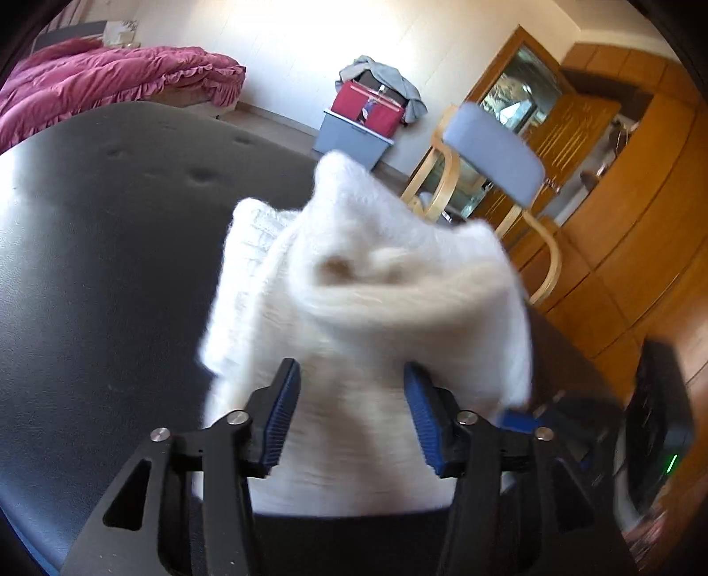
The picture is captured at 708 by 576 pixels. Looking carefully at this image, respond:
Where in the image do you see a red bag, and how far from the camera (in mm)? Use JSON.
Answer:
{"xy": [363, 119], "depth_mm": 1701}

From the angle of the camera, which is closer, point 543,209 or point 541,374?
point 541,374

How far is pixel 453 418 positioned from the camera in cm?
8.3

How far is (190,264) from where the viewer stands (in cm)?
15.4

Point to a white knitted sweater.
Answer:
[354,301]

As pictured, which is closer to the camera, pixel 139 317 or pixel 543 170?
pixel 139 317

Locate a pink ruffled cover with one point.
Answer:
(110, 75)

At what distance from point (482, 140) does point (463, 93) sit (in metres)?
1.641

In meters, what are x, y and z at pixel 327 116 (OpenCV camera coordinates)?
(-0.167, -1.329, 1.698)

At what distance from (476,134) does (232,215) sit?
935 millimetres

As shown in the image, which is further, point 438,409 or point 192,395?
point 192,395

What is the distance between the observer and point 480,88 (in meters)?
1.663

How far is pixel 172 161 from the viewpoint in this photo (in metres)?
0.213

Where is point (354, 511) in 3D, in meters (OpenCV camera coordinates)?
(0.003, 0.110, 0.107)

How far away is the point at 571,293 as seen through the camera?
103.6 centimetres

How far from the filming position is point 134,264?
0.132 meters

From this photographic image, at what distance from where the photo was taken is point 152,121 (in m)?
0.249

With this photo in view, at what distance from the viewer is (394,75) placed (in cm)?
145.4

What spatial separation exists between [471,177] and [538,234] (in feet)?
6.083

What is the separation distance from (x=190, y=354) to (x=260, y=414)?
2.60 inches
